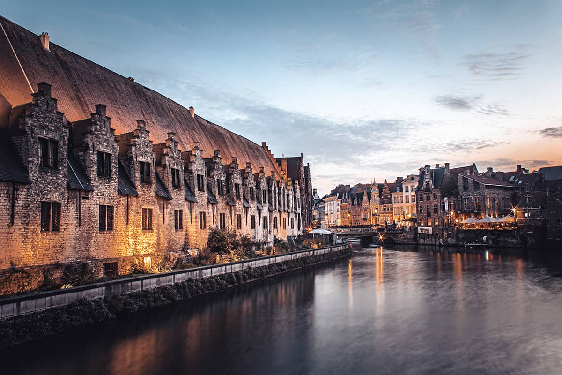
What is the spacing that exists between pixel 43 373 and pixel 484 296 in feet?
78.3

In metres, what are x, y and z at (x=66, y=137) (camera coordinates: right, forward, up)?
(-10.17, 19.22, 2.38)

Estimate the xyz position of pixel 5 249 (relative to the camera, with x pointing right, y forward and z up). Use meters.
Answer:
(-11.09, 16.33, -2.50)

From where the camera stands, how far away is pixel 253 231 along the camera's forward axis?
39062mm

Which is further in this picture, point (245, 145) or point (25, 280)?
point (245, 145)

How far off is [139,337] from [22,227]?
6.78 metres

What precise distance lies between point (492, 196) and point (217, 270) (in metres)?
61.2

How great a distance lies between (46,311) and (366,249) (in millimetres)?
60989

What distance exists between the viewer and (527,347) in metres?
15.4

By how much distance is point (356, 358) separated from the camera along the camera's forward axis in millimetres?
14617

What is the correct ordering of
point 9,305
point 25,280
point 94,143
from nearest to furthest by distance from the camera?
point 9,305
point 25,280
point 94,143

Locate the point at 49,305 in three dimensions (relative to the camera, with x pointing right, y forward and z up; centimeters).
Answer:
(-867, 1518, -442)

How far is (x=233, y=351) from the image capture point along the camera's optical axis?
1509cm

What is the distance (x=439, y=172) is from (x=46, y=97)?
242 ft

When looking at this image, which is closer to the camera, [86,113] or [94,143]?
[94,143]

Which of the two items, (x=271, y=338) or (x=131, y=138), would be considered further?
(x=131, y=138)

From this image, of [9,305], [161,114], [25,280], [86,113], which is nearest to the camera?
[9,305]

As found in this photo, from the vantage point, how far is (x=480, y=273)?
118ft

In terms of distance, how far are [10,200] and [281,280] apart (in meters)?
20.1

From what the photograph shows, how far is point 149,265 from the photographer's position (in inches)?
943

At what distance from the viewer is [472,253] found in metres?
56.9

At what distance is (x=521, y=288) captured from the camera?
28.0 metres

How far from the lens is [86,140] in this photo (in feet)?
67.7
